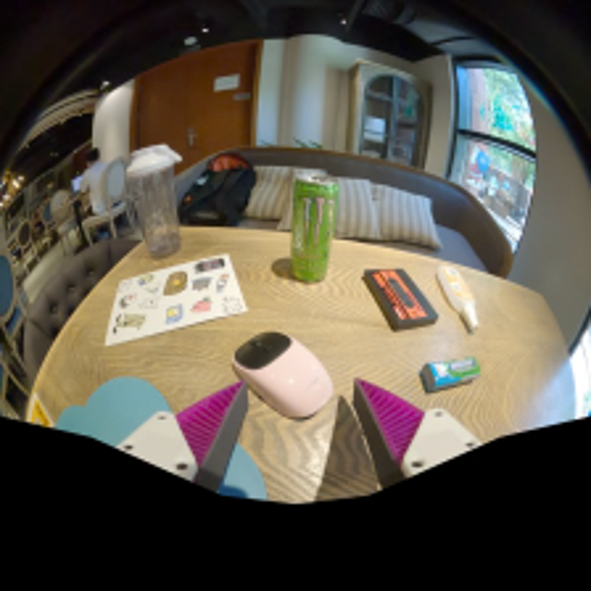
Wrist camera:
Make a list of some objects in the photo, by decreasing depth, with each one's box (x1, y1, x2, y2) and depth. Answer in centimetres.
striped pillow: [245, 166, 293, 219], 109.3 cm
black backpack: [179, 153, 256, 227], 105.3 cm
gray sofa: [174, 148, 512, 277], 100.6 cm
striped pillow: [335, 177, 380, 240], 99.7 cm
striped pillow: [372, 185, 441, 248], 98.1 cm
white plastic bottle: [438, 264, 478, 332], 33.6 cm
white sticker sheet: [106, 253, 248, 346], 31.7 cm
clear plastic pitcher: [127, 145, 182, 259], 29.6 cm
green drink can: [290, 174, 338, 282], 26.1 cm
pink computer mouse: [232, 332, 332, 420], 19.8 cm

